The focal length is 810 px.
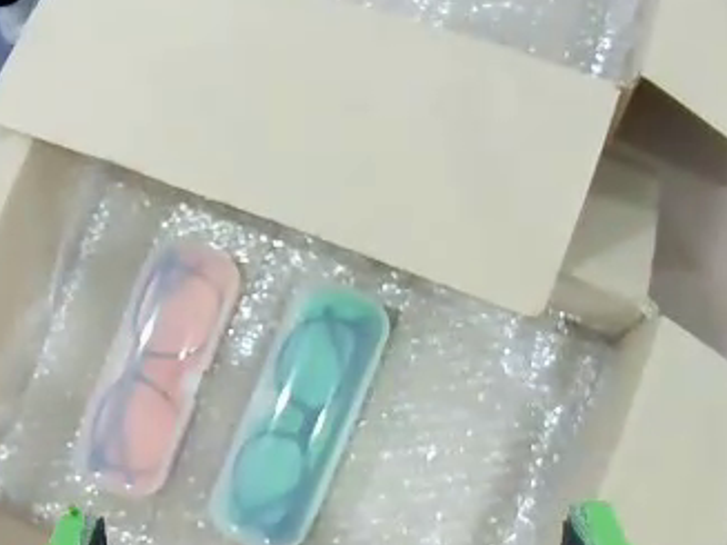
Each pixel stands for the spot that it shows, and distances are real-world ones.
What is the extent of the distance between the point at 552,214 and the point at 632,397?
10.0cm

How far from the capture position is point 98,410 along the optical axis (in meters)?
0.495

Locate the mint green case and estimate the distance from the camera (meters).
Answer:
(303, 414), 0.460 meters

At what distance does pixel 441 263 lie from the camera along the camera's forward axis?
0.408 metres

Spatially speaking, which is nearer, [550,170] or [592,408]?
[550,170]

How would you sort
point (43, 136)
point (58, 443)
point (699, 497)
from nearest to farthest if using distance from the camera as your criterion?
point (699, 497) → point (43, 136) → point (58, 443)

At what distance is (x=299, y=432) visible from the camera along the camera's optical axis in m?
0.457

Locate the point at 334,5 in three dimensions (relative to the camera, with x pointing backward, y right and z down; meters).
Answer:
(-0.428, -0.014, -0.147)

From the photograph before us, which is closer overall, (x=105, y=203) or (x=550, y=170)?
(x=550, y=170)

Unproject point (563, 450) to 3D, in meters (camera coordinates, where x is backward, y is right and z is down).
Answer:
(-0.457, 0.119, 0.103)

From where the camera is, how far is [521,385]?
46.9 cm

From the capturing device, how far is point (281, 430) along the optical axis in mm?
460

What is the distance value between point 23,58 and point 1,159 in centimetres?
6.3

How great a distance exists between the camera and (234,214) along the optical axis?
19.84 inches

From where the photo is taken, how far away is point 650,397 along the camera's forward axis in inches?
15.02

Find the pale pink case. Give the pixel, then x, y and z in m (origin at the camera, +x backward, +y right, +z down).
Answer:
(163, 368), at (-0.496, -0.126, 0.060)

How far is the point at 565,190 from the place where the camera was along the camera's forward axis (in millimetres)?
398

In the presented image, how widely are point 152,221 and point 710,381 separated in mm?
355

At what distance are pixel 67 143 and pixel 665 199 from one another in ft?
1.183
